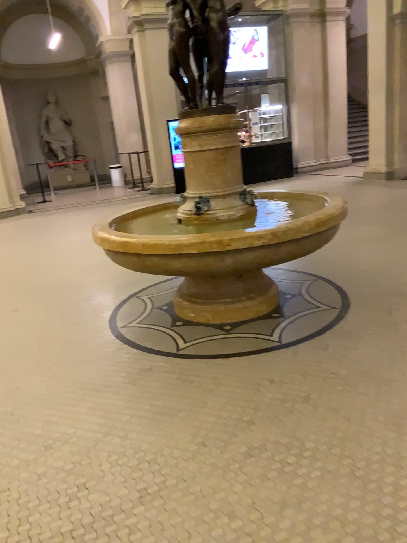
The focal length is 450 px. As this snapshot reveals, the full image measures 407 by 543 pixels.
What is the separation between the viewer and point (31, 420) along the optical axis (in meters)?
2.43

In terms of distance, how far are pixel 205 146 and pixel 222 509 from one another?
7.74ft

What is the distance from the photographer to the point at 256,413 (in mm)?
2270

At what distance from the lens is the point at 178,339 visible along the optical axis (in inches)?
125

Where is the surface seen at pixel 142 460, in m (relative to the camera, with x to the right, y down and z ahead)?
(-0.27, 0.88, 2.03)

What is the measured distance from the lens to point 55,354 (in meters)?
3.19

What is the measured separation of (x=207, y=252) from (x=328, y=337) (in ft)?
3.33

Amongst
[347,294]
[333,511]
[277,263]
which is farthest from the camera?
[347,294]

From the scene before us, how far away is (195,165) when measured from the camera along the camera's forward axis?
3.34 meters

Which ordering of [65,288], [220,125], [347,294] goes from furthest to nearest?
1. [65,288]
2. [347,294]
3. [220,125]

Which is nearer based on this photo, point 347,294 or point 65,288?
point 347,294

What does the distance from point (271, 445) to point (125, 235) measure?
1.73 metres

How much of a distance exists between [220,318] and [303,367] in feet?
2.72

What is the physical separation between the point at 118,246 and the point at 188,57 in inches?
55.9

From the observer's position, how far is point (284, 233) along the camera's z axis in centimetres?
276

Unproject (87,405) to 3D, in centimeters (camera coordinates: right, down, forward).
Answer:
(-64, 78, 251)

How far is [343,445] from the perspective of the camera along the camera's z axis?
1.98 metres

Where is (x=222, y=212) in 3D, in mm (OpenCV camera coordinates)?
(149, -396, 3336)

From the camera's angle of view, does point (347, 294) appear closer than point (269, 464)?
No

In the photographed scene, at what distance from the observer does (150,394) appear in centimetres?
255

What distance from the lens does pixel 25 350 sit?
10.9 ft

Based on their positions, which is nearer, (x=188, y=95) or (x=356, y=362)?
(x=356, y=362)

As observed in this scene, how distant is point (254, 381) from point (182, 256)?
85 centimetres
